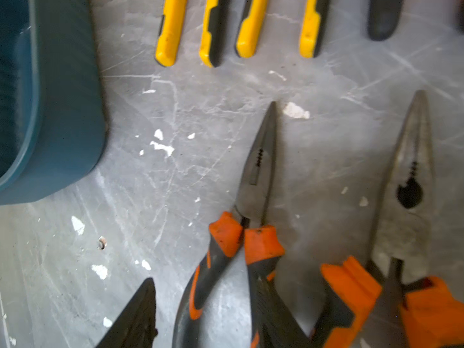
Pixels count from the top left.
Query: Which of these two is farther away from the gripper's fingertips: the yellow-and-black pliers at column 247, row 50 or the orange-and-black pliers at column 444, row 325? Answer in JSON.
Result: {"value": "yellow-and-black pliers"}
Query: Would moving the gripper ahead by 5 centimeters leave its fingertips short of the dark teal storage box at column 32, row 121? Answer in JSON.
Result: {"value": true}
Query: Right or left: which way would the dark teal storage box at column 32, row 121 need to move to be horizontally centred in the frame? Answer in JSON.
Result: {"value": "right"}
Query: To be placed on the yellow-and-black pliers at column 247, row 50, does the dark teal storage box at column 32, row 121 have to go down or up in the frame? Answer in JSON.
Result: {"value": "up"}
